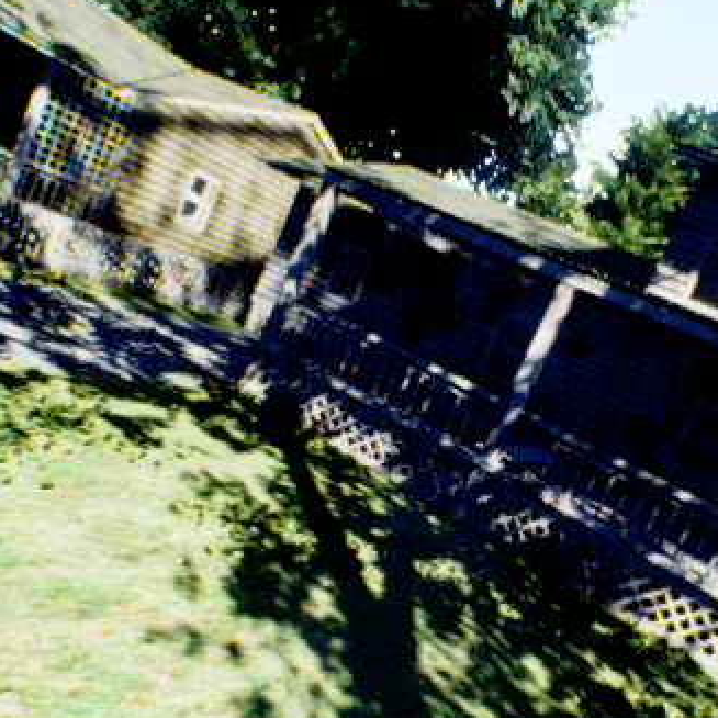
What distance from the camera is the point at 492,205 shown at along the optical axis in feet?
72.2

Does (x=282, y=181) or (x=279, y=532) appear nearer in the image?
(x=279, y=532)

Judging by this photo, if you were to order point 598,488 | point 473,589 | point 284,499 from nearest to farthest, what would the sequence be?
point 473,589 → point 284,499 → point 598,488

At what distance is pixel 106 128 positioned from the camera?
2083 centimetres

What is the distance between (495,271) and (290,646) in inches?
496

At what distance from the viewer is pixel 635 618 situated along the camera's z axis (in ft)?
31.6

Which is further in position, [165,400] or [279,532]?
[165,400]

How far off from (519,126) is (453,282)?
39.6m

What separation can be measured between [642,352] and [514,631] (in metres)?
8.96

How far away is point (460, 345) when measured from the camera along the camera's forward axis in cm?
1719

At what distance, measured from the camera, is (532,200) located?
78.4 meters

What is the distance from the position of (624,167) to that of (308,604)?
30.0 m

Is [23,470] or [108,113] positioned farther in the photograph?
[108,113]

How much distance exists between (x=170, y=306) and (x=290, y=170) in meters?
4.87

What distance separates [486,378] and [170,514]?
10.5 m

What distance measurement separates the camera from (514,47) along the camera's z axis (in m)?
41.5

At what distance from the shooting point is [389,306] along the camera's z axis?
60.4ft

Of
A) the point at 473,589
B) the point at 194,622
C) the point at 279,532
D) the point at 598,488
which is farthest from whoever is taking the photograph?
the point at 598,488

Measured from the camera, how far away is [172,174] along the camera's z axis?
21.5 m

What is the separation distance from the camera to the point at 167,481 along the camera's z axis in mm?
8359

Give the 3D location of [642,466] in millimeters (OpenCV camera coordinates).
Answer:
(6219, 2351, 14417)

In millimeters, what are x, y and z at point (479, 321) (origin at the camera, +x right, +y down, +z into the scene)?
(3010, -876, 16988)

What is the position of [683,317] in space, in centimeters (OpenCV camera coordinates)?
(478, -62, 973)
